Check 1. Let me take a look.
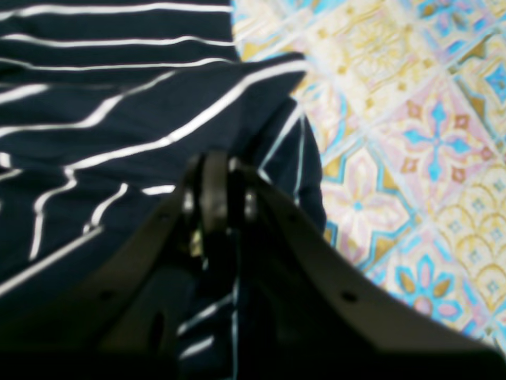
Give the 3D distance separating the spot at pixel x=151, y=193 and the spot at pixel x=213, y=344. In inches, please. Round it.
4 in
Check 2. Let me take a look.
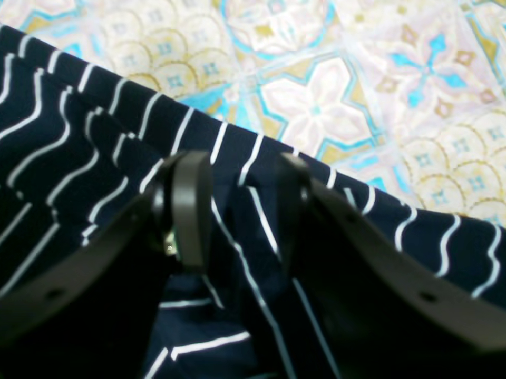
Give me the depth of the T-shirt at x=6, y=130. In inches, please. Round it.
7 in
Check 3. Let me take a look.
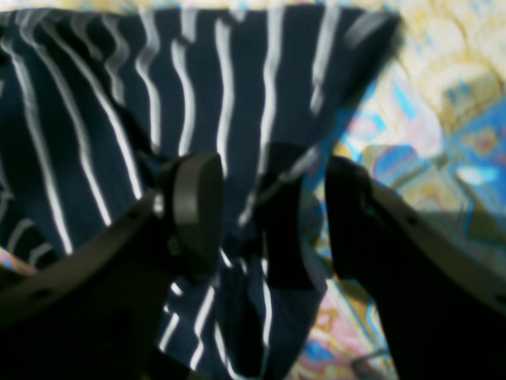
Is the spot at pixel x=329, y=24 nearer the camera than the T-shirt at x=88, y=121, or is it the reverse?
the spot at pixel x=329, y=24
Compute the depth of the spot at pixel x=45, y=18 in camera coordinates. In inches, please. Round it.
8 in
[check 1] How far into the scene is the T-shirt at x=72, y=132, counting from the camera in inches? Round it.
6 in
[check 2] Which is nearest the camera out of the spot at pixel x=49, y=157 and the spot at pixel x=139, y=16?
the spot at pixel x=49, y=157
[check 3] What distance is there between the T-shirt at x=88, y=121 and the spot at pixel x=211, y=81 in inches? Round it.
3 in
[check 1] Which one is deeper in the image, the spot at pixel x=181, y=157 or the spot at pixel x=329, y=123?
the spot at pixel x=329, y=123
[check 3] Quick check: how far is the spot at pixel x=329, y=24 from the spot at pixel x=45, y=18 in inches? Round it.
7 in
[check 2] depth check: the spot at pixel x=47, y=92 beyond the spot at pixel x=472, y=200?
no
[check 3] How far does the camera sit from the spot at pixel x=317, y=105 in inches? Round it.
5 in
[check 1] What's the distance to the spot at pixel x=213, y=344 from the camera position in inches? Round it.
7 in
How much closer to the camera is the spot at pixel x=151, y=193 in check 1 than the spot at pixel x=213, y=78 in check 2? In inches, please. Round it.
2 in
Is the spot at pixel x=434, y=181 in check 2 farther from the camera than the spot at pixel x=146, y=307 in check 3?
yes
